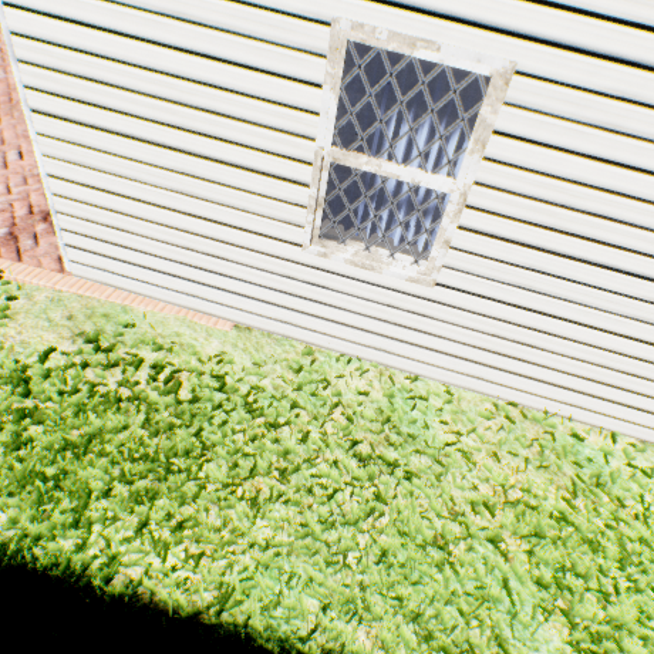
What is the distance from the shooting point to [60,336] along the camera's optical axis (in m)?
3.81

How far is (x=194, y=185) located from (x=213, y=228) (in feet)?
1.17

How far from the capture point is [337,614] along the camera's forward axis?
253 centimetres

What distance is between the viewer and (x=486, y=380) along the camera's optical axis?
3.84 meters

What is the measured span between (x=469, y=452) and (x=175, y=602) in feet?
7.11

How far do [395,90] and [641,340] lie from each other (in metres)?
2.51

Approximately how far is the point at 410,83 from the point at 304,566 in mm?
3008

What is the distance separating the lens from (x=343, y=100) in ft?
9.80

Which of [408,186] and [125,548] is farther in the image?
[408,186]

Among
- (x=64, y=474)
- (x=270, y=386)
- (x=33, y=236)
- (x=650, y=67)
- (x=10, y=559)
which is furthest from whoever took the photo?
(x=33, y=236)

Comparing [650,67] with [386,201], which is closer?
[650,67]

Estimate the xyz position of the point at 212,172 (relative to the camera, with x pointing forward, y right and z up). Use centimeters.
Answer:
(321, -80, 111)

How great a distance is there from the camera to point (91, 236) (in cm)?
395

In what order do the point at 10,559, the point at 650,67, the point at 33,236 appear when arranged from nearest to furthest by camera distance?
the point at 650,67
the point at 10,559
the point at 33,236

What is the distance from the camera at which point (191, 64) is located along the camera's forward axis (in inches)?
108

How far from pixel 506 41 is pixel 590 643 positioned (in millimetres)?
3336

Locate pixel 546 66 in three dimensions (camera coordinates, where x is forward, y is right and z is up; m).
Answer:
(2.22, 1.17, 1.39)

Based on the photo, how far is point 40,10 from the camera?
9.12ft

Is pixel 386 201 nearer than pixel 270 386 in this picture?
Yes

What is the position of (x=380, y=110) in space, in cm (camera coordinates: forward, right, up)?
(290, 36, 146)

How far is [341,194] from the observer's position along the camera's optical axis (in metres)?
3.42

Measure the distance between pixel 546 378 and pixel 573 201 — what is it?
1587 millimetres

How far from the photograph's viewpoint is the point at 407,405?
148 inches
